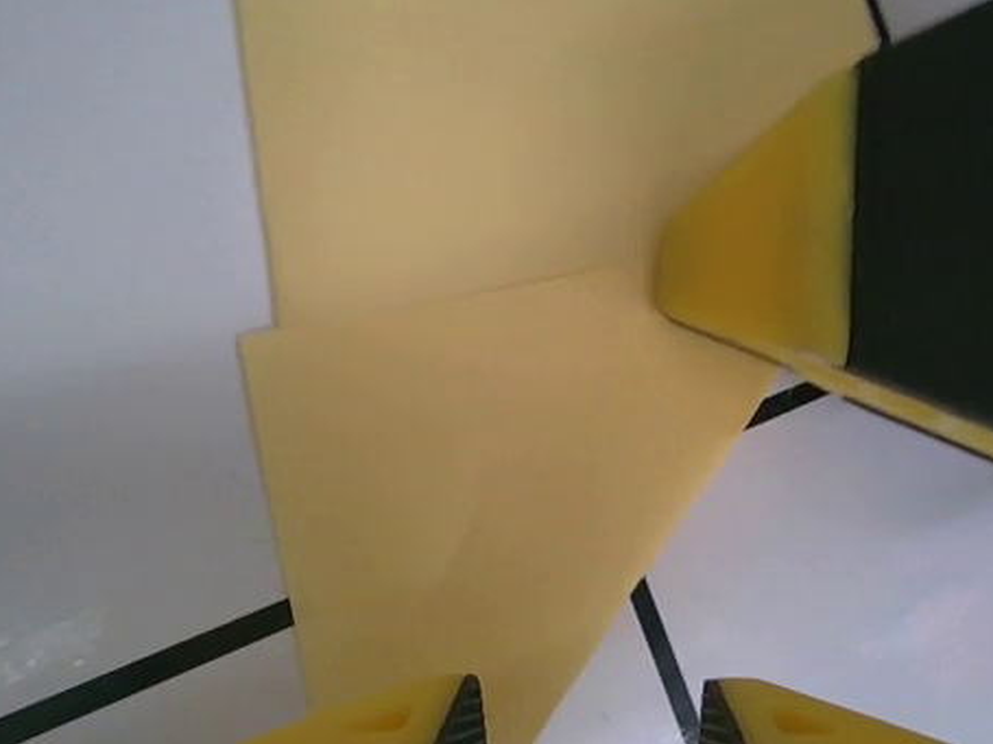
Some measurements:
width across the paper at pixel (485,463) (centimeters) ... 7
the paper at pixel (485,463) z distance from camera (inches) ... 5
